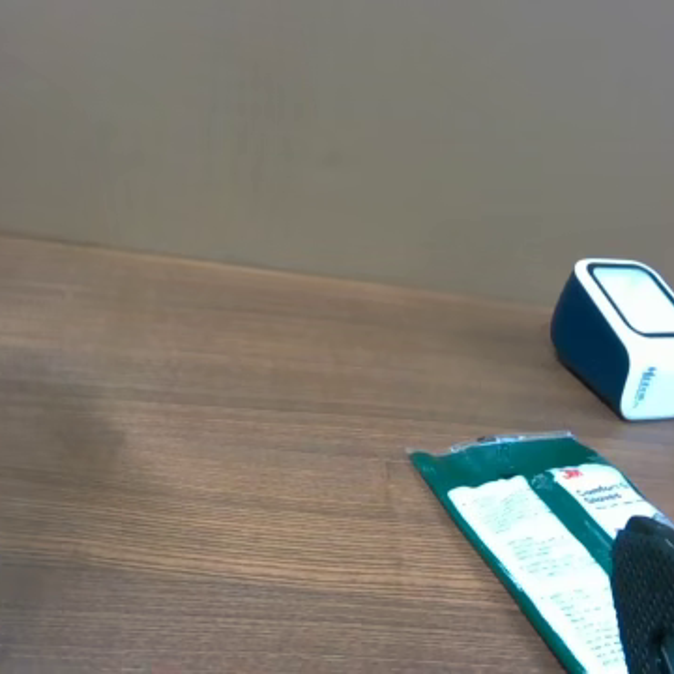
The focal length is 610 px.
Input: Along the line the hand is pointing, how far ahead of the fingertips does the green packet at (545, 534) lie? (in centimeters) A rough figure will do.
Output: Looks like 18 cm.
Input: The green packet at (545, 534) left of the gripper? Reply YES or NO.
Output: NO
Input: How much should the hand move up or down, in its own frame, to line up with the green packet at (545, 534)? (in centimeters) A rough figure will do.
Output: It's 17 cm down.
